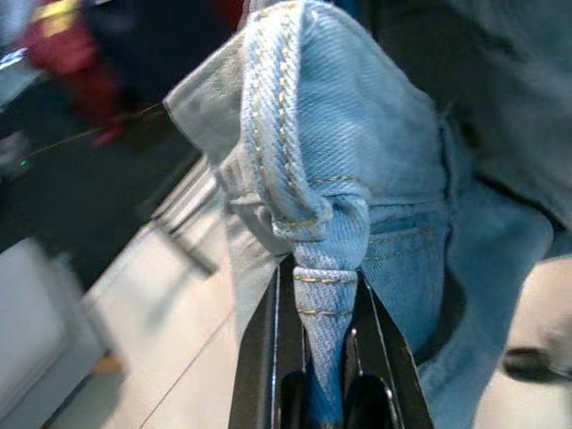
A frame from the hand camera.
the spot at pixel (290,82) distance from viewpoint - 3 inches
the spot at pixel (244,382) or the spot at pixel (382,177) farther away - The spot at pixel (382,177)
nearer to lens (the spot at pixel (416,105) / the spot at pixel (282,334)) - The spot at pixel (282,334)
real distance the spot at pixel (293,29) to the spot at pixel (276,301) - 2 inches
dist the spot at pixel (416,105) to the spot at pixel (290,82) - 3 inches
